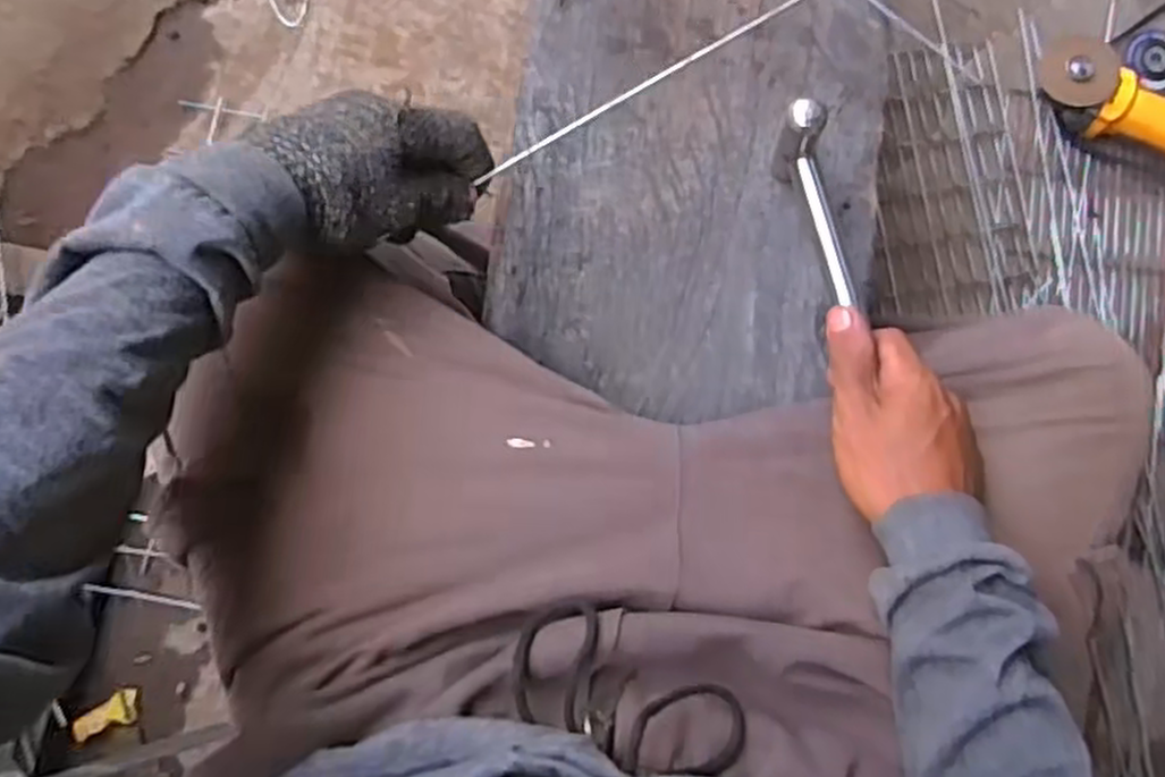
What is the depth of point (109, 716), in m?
0.88
